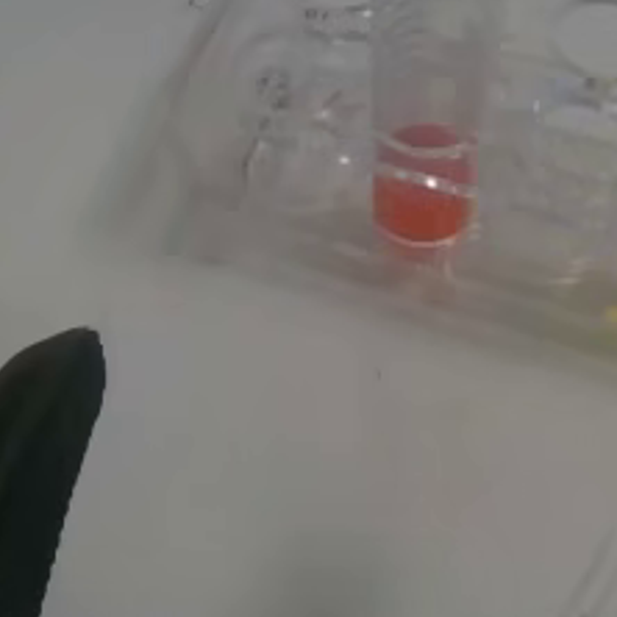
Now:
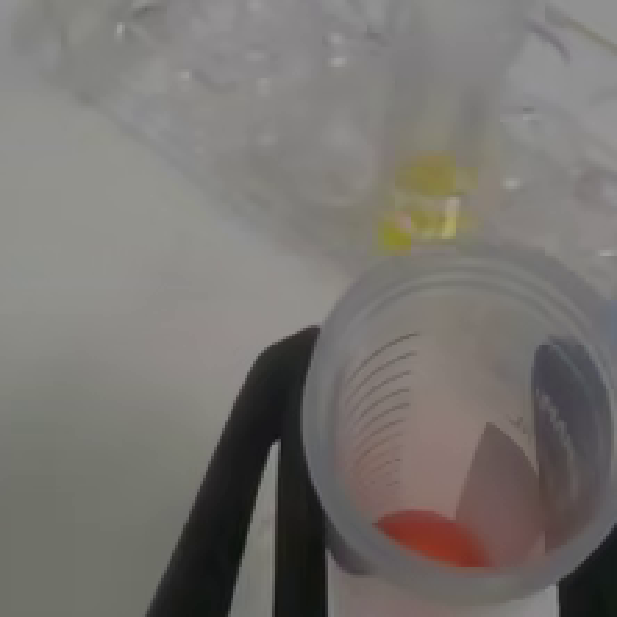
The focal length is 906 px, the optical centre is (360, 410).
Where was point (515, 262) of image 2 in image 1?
moved
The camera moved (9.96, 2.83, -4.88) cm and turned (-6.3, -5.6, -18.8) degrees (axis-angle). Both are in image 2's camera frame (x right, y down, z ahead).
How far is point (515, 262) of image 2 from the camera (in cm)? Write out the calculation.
In image 1: it moved, so can't triangulate
Estimated depth: about 9.7 cm
